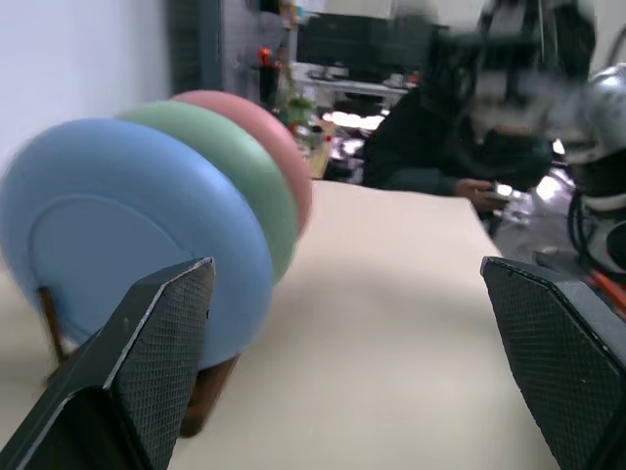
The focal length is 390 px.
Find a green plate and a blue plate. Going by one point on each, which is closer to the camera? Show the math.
Green plate: at (236, 158), depth ≈ 27.0 cm
Blue plate: at (128, 225), depth ≈ 21.6 cm
Compare the depths: 21.6 < 27.0
Closer: blue plate
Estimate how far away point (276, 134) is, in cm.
33.9
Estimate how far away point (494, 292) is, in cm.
9.4
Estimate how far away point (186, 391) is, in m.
0.080
